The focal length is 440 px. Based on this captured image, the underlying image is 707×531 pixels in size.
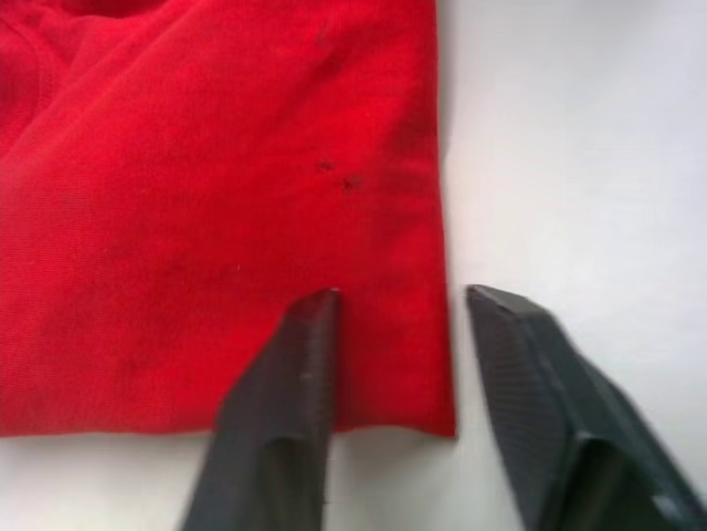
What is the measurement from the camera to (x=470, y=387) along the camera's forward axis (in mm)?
92

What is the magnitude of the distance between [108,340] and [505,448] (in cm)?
8.7

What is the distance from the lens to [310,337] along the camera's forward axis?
0.074 m

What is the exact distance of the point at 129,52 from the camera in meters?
0.128

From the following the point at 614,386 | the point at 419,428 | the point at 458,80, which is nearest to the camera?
the point at 614,386

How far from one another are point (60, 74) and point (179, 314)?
101mm

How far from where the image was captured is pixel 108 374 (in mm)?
97

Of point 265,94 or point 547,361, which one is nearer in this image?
point 547,361

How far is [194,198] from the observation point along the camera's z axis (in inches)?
4.18

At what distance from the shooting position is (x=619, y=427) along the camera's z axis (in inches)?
2.32

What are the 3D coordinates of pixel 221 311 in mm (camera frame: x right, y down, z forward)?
(-31, 11, 101)

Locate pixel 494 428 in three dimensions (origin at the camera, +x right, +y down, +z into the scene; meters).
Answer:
(0.026, 0.030, 0.080)

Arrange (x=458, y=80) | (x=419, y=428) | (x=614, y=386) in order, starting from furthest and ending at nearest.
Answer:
(x=458, y=80), (x=419, y=428), (x=614, y=386)

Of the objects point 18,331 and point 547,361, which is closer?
point 547,361

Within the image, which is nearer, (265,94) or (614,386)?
(614,386)

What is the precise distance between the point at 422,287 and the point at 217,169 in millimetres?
58

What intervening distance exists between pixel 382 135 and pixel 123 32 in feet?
0.312

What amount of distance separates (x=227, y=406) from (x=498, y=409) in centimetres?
4.8

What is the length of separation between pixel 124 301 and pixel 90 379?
0.019m

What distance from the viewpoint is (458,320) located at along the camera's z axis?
0.323 feet

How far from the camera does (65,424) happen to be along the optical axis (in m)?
0.098

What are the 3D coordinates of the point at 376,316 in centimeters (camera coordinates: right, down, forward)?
(0.5, 1.2, 9.6)

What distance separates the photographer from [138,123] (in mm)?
113
